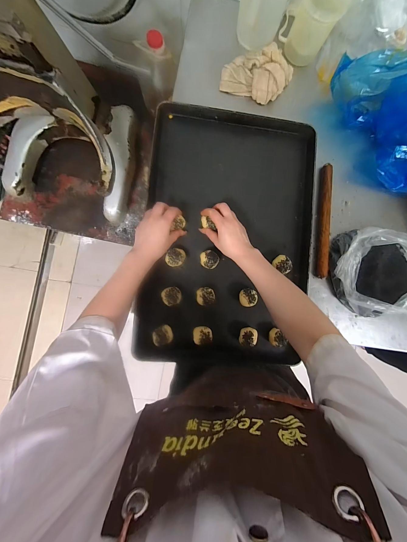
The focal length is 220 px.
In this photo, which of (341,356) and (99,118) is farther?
(99,118)

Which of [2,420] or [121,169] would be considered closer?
[2,420]

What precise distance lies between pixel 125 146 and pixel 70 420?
2.552 feet

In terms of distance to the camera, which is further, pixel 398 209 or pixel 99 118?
pixel 99 118

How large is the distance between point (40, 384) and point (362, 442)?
14.08 inches

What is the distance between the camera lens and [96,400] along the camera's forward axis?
1.063 feet

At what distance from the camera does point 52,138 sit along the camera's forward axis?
80.0 centimetres

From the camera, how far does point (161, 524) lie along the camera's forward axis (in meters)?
0.21

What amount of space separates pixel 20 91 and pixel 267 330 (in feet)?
2.87

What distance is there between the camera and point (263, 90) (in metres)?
0.49

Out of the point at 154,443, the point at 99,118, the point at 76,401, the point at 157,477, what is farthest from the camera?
the point at 99,118

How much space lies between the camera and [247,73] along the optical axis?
19.39 inches

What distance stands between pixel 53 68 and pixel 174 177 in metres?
0.37

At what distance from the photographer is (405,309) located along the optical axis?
50.6cm

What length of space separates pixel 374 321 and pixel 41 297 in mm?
1551

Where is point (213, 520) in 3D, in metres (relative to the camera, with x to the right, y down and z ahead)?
(0.009, 0.183, 0.188)

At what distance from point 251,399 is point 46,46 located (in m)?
0.79

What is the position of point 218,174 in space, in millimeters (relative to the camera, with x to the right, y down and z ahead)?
(40, -254, 540)

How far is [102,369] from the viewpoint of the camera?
34.7 centimetres

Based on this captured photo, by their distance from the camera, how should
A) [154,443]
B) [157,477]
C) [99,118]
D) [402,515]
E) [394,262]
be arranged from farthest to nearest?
[99,118]
[394,262]
[154,443]
[157,477]
[402,515]

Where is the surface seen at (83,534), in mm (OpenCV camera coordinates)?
(-91, 202, 205)

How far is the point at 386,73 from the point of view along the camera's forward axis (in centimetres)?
40.5

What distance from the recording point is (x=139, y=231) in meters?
0.45
